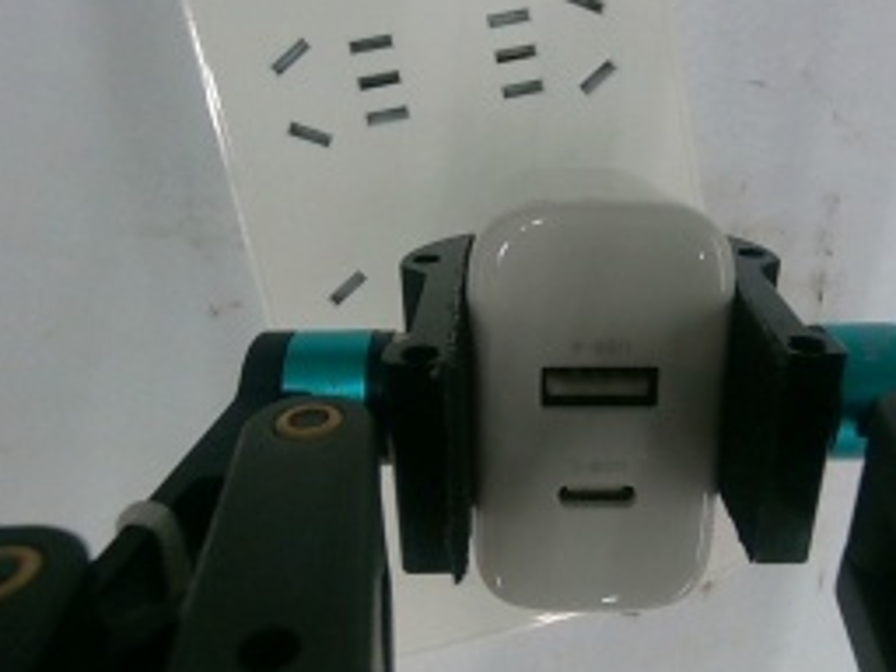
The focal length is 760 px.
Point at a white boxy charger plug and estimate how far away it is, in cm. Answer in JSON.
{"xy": [600, 278], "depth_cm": 9.2}
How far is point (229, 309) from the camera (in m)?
0.17
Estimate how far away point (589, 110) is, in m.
0.14
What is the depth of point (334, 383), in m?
0.08
